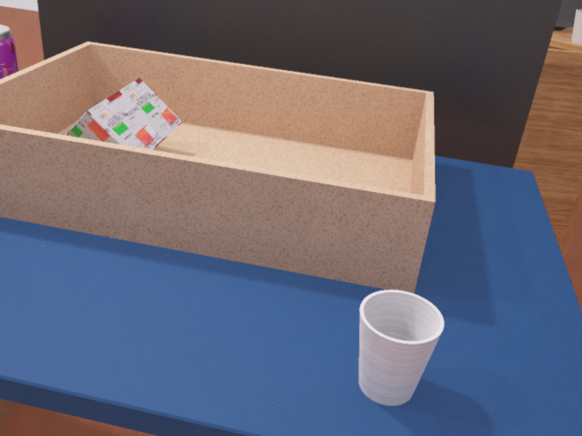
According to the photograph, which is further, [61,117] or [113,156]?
[61,117]

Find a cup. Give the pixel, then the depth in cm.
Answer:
[391, 357], 49.3 cm

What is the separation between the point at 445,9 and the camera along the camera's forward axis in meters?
1.123

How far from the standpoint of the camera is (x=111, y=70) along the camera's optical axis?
104.8 cm

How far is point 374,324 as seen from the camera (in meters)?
0.547

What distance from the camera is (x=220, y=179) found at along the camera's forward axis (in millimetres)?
659

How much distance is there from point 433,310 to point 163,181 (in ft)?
1.092

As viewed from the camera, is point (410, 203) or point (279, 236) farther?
point (279, 236)

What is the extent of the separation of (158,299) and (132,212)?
126 millimetres

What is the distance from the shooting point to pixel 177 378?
0.537 m

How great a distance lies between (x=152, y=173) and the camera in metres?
0.673

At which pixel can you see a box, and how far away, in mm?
(128, 118), 839 mm

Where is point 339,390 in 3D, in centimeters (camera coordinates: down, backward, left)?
(15.7, -54.1, -4.4)

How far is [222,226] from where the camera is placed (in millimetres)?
688

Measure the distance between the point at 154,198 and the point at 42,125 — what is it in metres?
0.358

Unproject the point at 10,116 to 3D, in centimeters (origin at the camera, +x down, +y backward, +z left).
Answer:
(-14.5, -85.2, 39.8)

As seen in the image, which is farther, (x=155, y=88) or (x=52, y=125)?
(x=155, y=88)

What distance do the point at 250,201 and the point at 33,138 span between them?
0.260 metres

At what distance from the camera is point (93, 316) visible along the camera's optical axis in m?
0.601
